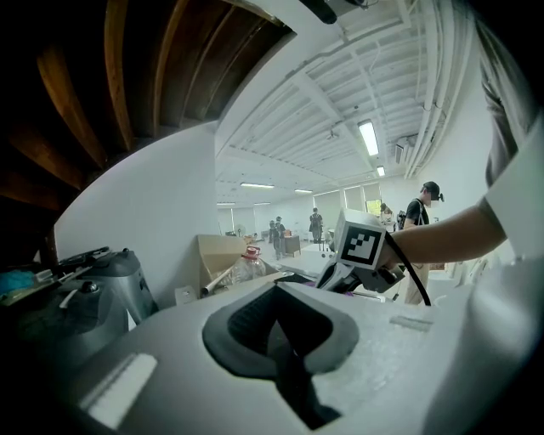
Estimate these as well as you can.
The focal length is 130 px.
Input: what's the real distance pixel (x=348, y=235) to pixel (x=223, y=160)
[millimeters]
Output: 2708
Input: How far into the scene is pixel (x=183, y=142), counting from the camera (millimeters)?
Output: 1078
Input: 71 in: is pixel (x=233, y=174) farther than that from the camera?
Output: yep
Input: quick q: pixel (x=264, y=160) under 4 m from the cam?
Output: yep
